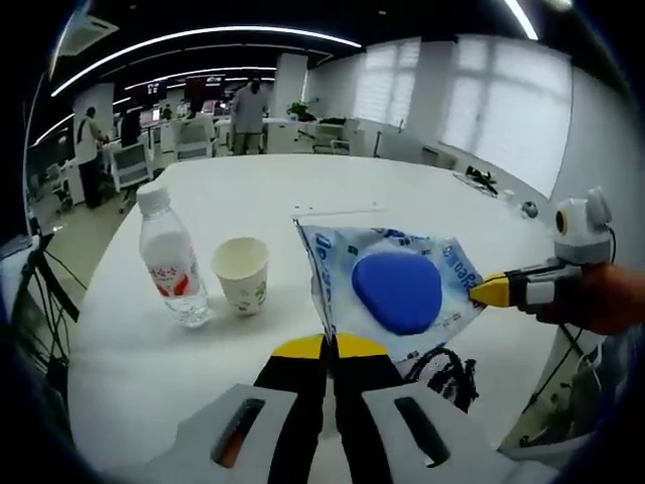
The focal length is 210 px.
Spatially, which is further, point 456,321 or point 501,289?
point 456,321

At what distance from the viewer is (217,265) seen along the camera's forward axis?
0.708ft

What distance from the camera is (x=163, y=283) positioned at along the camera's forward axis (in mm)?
165

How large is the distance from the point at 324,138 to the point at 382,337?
3542mm

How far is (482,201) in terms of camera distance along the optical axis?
36.84 inches

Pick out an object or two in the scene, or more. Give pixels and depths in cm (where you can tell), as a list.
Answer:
- black cable (447, 371)
- water bottle (172, 260)
- clear plastic bag (394, 291)
- white table (252, 192): 56.3 cm
- paper cup (242, 274)

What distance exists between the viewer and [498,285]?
157 millimetres

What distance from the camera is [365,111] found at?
3.73m

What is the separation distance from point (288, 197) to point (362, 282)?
45.2 centimetres

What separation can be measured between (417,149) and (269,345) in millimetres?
1923

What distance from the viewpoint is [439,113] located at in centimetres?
233.5

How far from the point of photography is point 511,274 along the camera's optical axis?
15.8cm

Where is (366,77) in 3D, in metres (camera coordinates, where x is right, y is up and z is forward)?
(0.762, 3.389, 3.430)

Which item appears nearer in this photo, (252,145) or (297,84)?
(252,145)

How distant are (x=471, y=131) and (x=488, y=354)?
281.5cm

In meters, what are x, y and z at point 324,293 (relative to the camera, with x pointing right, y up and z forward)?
(-0.003, -0.033, 0.132)

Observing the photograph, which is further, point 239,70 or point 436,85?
point 239,70

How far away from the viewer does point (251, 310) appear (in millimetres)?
248
